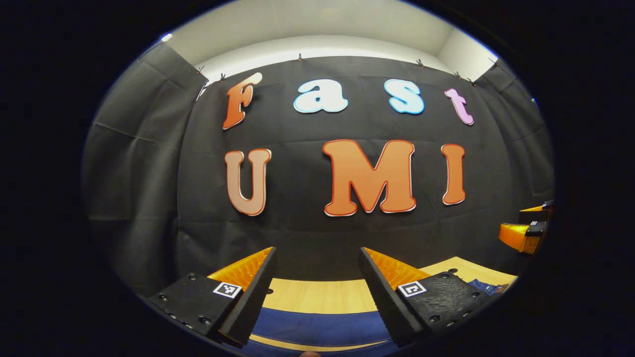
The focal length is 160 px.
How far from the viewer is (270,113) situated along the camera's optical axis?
67.8 cm

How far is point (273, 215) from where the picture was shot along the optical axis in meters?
0.69

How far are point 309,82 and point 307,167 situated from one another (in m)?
0.51

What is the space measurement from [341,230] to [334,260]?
18.5 centimetres

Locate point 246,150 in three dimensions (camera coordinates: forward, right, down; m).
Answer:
(0.696, -0.341, -0.170)

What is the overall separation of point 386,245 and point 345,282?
14.39 inches

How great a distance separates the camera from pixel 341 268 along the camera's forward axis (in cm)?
66.3

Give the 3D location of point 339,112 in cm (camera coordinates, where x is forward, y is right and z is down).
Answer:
(64.1, 9.9, -35.1)

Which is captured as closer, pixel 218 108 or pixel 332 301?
pixel 332 301

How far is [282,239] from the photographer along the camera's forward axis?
0.70 metres

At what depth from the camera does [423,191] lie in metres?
0.54

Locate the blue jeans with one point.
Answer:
[317, 327]

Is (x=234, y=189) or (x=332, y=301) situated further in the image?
(x=234, y=189)

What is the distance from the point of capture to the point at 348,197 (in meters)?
0.62

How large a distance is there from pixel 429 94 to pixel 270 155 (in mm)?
879

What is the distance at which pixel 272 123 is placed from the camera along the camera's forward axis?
0.68m

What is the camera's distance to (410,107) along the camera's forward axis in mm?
574

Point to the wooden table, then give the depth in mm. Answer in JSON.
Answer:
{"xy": [317, 295], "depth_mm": 570}
